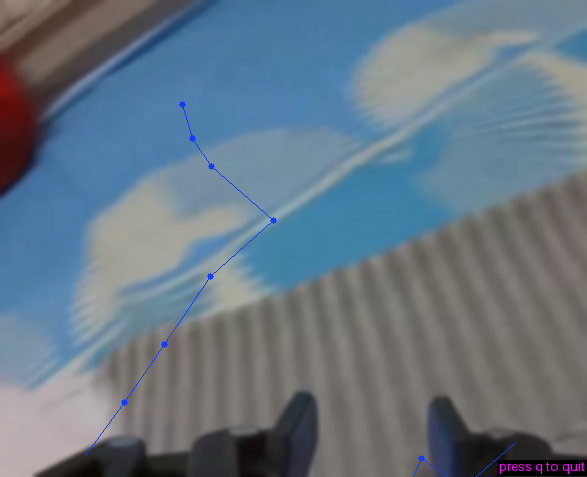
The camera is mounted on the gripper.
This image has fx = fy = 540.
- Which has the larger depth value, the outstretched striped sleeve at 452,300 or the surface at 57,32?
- The surface at 57,32
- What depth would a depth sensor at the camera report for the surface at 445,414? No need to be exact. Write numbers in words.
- Eleven centimetres
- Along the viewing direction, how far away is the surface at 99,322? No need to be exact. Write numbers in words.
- Forty centimetres
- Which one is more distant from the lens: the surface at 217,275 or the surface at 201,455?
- The surface at 217,275
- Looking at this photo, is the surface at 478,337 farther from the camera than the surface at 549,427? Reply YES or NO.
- YES
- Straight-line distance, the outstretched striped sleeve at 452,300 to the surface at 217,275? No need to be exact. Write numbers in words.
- Eighteen centimetres
